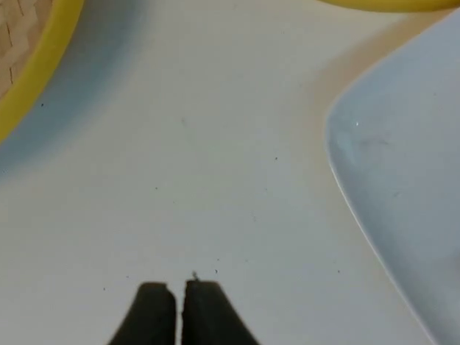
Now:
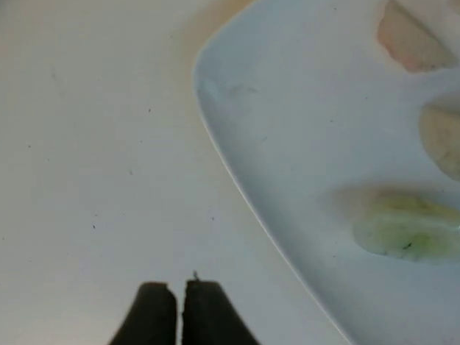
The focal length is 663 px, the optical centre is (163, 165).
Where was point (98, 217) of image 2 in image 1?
[222, 262]
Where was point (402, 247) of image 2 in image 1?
out of view
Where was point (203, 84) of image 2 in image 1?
[335, 135]
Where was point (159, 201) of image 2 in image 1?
[284, 250]
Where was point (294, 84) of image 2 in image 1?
[429, 139]
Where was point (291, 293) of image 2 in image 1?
out of view
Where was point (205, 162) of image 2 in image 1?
[333, 213]
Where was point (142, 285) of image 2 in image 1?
on the gripper
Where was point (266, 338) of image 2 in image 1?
out of view
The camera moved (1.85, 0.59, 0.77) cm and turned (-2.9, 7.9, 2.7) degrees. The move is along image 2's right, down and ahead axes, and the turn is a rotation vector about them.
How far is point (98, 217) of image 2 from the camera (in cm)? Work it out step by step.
Match in image 1: (222, 262)
Lens distortion: small
With the camera's turn undone = (222, 262) rotated by (2.9, -7.9, -2.7) degrees = (134, 227)
Shift in x = 134 − 98 = 36 px
Pixels from centre = 134 − 163 = -29 px
Depth = (focal length × move right − pixels from centre × move ahead) / shift = (663 × 1.85 − (-29) × 0.77) / 36 = (1226.55 − (-22.33)) / 36 = 1248.88 / 36 = 34.7 cm
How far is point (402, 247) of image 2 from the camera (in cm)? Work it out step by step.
Match in image 1: out of view, so can't triangulate
Depth ≈ 32.2 cm
